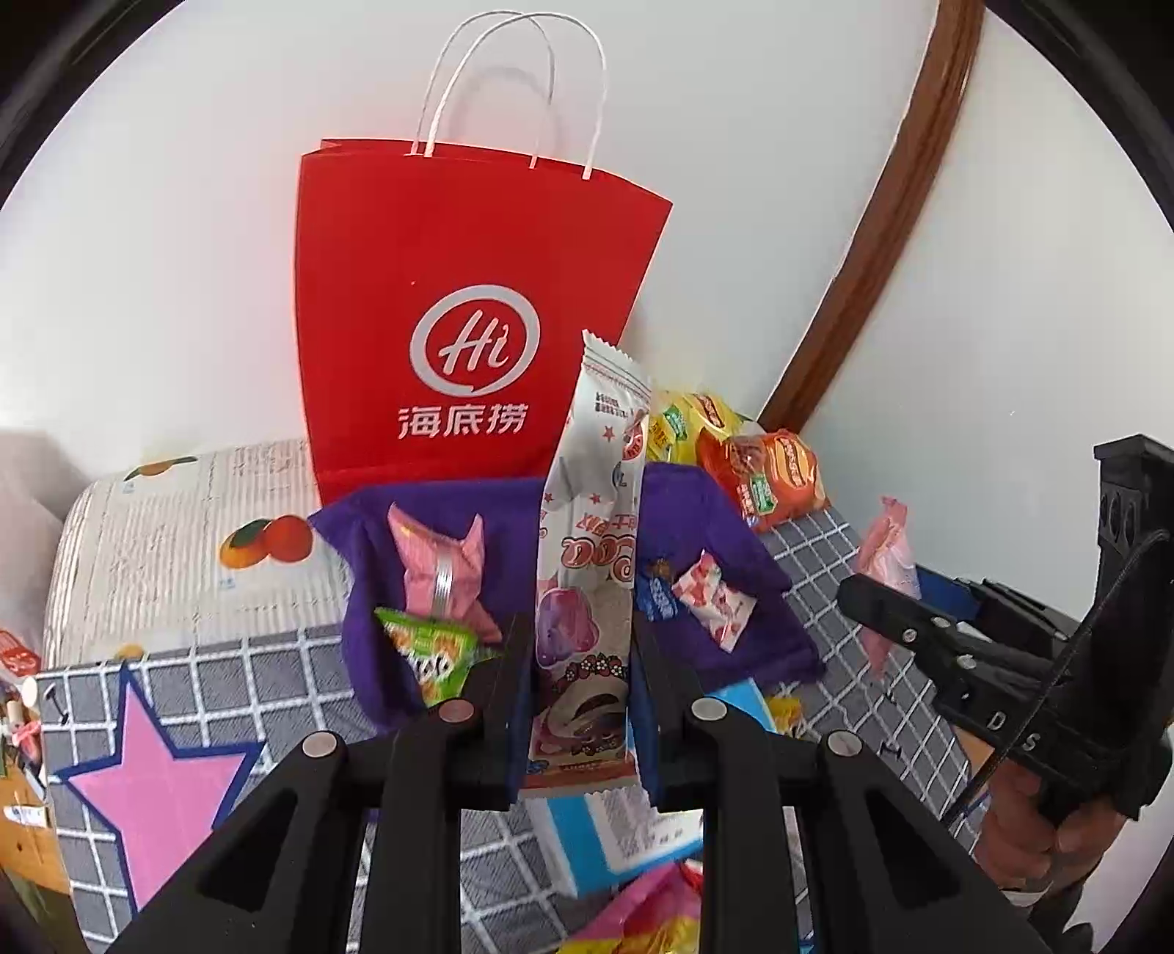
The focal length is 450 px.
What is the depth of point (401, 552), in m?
0.26
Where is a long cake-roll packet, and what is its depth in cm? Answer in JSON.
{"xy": [596, 472], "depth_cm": 9.4}
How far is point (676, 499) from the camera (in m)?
0.42
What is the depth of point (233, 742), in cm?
18.7
